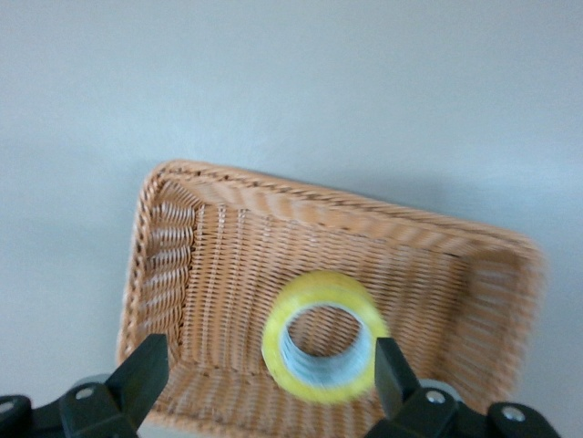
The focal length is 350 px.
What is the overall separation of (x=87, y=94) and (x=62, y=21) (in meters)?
0.070

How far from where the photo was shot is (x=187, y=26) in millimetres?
334

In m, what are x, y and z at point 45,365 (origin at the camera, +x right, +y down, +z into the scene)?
(-0.277, 0.158, 0.389)

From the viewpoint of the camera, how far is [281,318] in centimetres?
31.2

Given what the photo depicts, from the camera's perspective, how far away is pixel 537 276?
0.290 meters

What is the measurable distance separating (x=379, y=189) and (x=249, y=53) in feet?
0.594

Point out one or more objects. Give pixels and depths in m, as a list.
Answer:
- basket [182,274]: 0.360 m
- tape [318,286]: 0.315 m

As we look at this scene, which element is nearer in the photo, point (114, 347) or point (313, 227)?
point (313, 227)

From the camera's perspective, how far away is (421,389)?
0.113m

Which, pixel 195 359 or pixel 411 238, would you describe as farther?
pixel 195 359

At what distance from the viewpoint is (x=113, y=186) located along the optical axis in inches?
14.11

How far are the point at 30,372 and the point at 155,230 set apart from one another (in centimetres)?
24.6

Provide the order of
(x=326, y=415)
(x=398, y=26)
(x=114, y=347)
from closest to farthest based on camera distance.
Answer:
1. (x=398, y=26)
2. (x=326, y=415)
3. (x=114, y=347)

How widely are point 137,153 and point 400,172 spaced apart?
0.262 m

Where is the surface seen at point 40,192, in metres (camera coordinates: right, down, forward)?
(-0.263, -0.032, 0.362)

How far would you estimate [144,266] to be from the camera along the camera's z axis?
30.9cm

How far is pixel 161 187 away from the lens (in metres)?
0.302

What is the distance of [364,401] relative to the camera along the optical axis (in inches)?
14.86
